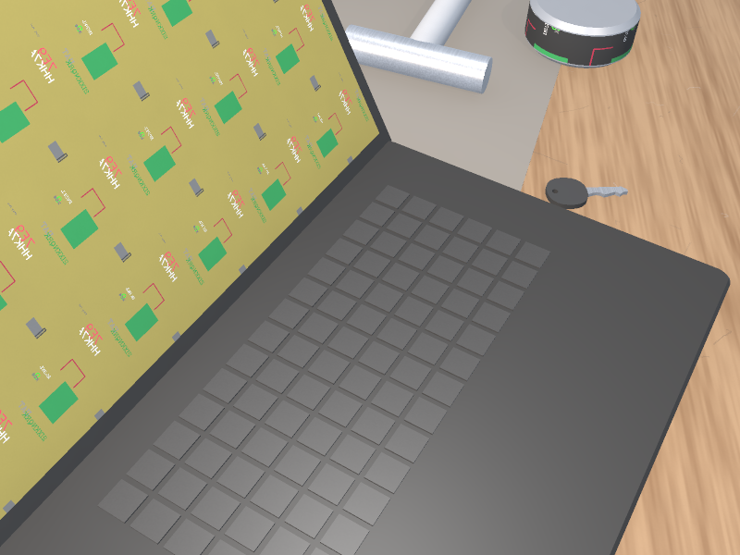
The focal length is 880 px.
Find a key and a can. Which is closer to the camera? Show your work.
Key: at (576, 192), depth ≈ 57.0 cm
Can: at (582, 30), depth ≈ 65.1 cm
Compare the depths: 57.0 < 65.1
Closer to the camera: key
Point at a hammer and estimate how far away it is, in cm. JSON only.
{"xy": [425, 50], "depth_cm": 64.0}
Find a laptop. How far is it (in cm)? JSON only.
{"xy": [301, 309], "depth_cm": 48.1}
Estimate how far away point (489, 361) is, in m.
0.46
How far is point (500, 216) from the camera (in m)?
0.54
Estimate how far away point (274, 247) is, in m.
0.51
